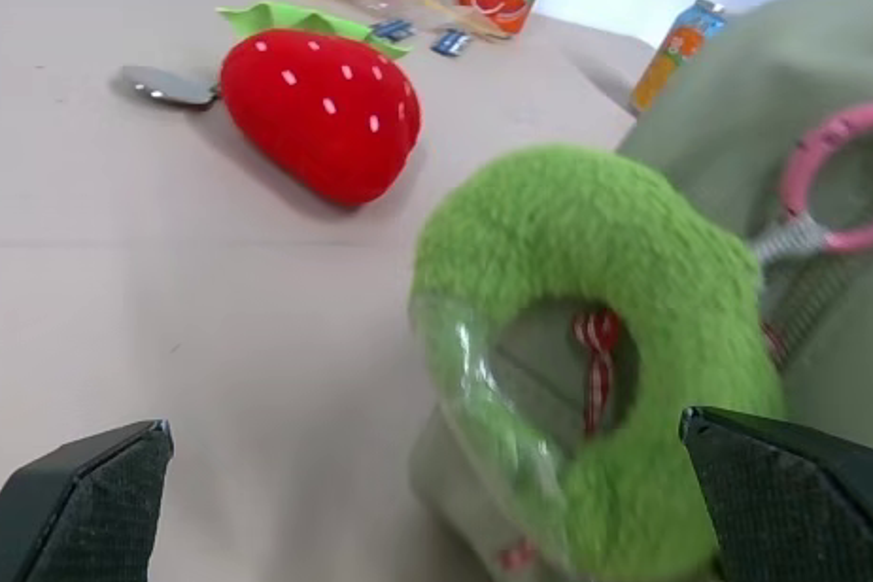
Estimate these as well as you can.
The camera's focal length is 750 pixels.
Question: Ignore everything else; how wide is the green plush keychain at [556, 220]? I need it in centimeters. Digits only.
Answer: 5.6

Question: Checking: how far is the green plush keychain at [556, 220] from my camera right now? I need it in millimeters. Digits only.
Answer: 135

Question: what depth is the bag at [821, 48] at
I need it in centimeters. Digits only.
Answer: 13.6

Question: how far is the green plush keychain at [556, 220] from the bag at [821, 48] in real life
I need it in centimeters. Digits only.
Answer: 5.9

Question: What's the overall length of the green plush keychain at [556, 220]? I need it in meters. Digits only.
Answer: 0.082

